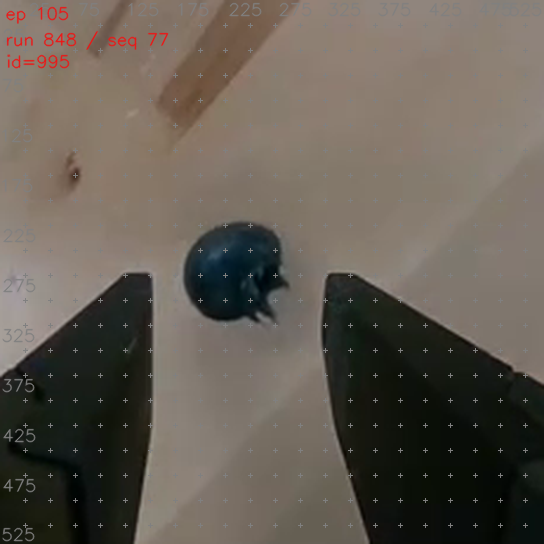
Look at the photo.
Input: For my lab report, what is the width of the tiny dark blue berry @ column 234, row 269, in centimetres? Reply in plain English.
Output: Somewhere near 1.5 cm.
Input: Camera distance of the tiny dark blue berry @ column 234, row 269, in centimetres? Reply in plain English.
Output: Roughly 11.2 cm.
